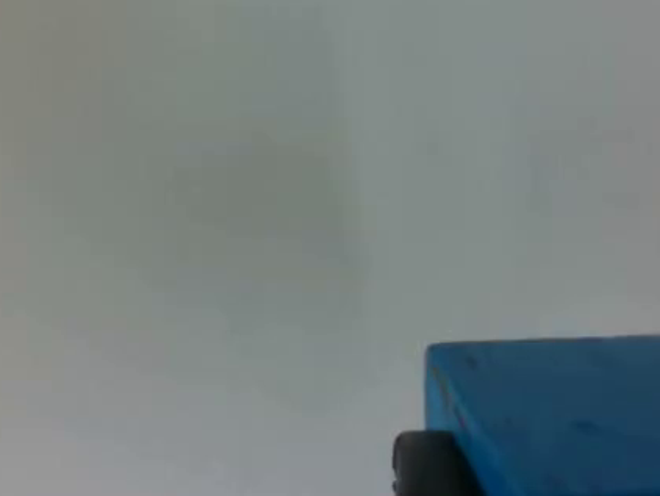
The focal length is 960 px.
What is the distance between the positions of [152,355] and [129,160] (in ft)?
0.170

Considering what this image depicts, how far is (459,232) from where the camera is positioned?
258 millimetres

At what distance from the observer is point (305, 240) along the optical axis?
254mm

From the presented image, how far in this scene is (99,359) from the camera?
25.0 cm

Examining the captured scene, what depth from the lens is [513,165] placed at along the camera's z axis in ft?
0.850

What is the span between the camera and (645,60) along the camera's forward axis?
262mm

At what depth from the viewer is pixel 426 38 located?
25.5cm

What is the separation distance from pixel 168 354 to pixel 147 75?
73 millimetres

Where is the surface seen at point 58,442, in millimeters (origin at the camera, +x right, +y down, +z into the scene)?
(-71, 51, 250)

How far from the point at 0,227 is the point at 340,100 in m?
0.094

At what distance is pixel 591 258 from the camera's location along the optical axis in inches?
10.34

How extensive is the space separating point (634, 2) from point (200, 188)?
0.411 ft

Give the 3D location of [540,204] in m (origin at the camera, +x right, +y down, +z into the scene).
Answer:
(0.056, -0.012, 0.260)

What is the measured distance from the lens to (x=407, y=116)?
25.5cm

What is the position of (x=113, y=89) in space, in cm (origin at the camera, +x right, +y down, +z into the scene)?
(-5.6, -4.1, 24.6)

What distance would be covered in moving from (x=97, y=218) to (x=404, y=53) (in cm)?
9.2

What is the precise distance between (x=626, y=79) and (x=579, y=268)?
0.052m

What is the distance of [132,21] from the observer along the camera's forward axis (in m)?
0.246
